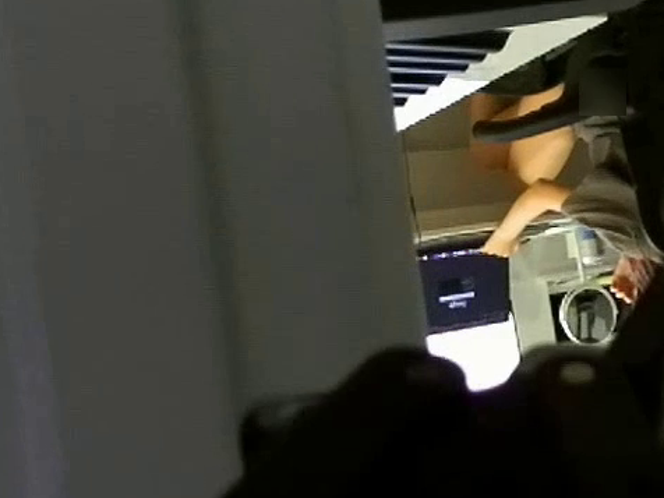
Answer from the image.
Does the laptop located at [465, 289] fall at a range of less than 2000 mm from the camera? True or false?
False.
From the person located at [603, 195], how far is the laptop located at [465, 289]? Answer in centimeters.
55.3 cm.
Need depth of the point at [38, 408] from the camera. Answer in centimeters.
18.0 cm.
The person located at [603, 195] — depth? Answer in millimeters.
2408 mm.
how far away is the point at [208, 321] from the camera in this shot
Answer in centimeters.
19.3 cm.
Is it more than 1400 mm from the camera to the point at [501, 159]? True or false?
True.
